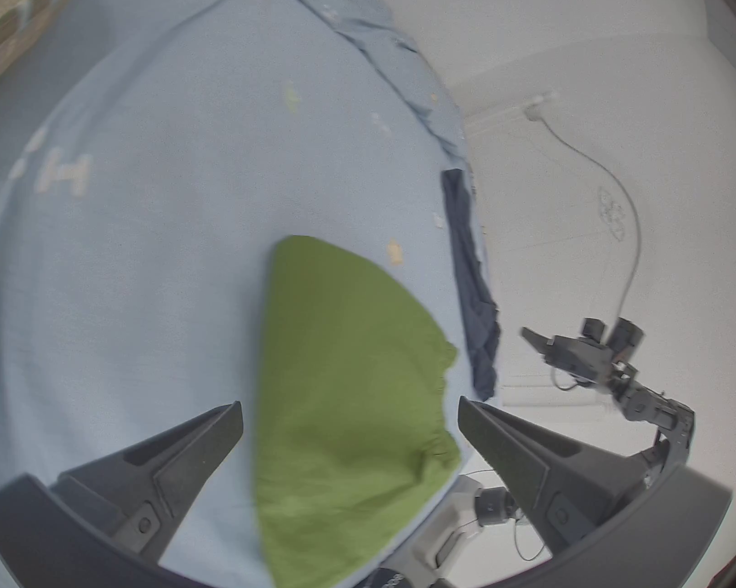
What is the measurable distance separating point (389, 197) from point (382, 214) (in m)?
0.04

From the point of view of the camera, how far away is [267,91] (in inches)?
6.85

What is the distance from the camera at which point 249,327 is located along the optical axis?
0.478ft

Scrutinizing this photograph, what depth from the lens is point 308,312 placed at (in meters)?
0.15

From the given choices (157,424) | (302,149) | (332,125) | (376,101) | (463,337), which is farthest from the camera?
(463,337)

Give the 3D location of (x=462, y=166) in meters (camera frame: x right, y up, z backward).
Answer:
(0.398, 0.525, -0.874)

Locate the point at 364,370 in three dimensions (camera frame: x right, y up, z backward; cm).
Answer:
(-0.2, -6.0, -17.9)

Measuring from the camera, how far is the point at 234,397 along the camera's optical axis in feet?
0.42

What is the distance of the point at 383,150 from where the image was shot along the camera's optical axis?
34.4 cm

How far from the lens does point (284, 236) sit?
177 millimetres

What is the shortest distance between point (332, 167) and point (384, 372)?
0.21m

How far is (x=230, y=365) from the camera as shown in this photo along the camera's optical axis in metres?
0.13

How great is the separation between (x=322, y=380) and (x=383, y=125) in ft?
1.39

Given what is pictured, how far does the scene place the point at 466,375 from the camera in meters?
0.50

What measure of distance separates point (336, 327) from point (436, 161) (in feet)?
2.04

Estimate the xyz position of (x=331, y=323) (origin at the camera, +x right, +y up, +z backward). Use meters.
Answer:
(-0.026, -0.021, -0.162)

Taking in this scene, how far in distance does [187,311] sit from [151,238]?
0.158 feet

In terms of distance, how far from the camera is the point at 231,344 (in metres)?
0.13

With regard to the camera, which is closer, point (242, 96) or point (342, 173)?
point (242, 96)

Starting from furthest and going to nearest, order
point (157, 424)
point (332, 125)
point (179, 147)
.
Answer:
point (332, 125), point (179, 147), point (157, 424)

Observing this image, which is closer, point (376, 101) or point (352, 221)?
point (352, 221)

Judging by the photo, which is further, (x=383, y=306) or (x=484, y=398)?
(x=484, y=398)

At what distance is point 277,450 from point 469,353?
502 mm
